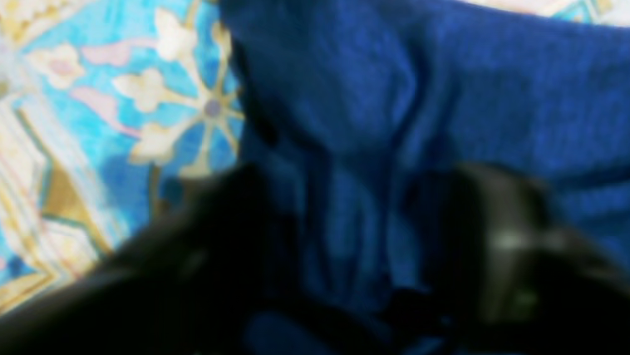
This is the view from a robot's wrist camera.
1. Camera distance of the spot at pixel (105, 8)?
150 millimetres
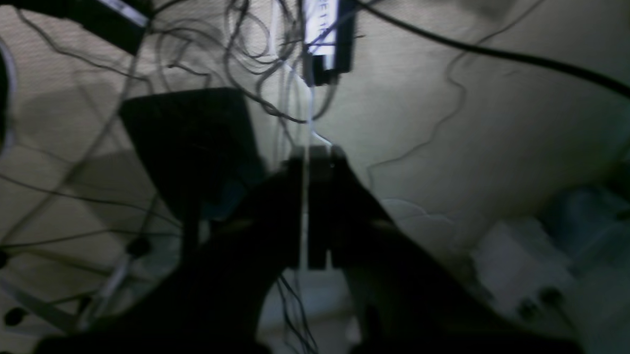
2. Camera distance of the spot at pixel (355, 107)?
241 millimetres
